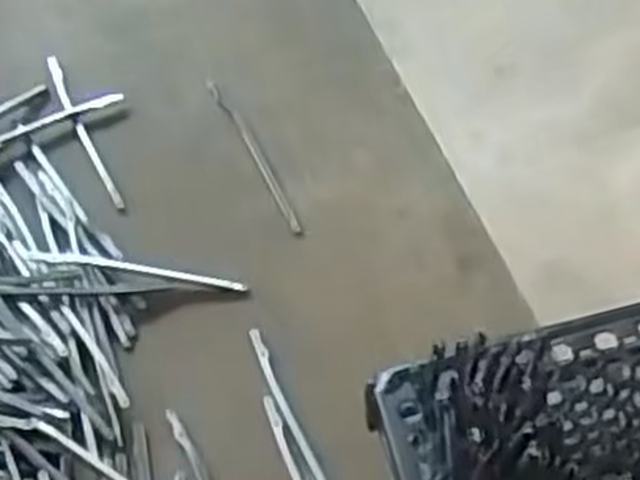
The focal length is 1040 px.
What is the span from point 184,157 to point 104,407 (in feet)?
0.452

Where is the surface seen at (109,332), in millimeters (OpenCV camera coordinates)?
(-99, 43, 495)

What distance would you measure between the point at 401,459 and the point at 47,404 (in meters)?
0.175

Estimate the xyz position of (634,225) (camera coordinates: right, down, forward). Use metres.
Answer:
(0.332, -0.015, 1.098)

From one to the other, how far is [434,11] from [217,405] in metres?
0.840

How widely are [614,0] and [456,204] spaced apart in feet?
2.708

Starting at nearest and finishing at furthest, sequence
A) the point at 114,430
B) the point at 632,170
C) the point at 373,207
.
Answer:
the point at 114,430, the point at 373,207, the point at 632,170

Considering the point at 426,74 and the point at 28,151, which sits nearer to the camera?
the point at 28,151

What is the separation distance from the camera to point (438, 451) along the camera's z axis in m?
0.385

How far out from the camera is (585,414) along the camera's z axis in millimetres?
384

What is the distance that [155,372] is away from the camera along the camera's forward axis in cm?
48.6

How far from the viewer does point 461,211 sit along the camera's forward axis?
1.691ft

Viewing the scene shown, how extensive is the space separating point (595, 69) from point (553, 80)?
0.055 meters

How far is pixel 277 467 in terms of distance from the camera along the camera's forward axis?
464 millimetres

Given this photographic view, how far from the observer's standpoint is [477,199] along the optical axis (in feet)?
3.682

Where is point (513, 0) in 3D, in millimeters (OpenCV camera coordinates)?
(232, -287, 1235)

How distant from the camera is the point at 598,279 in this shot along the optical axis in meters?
1.094

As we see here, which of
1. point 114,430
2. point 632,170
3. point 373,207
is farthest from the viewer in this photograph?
point 632,170

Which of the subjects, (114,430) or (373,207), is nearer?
(114,430)

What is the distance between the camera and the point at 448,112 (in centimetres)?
114.8

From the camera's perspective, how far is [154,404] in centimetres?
47.8

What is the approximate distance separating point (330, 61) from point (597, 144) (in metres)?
0.661
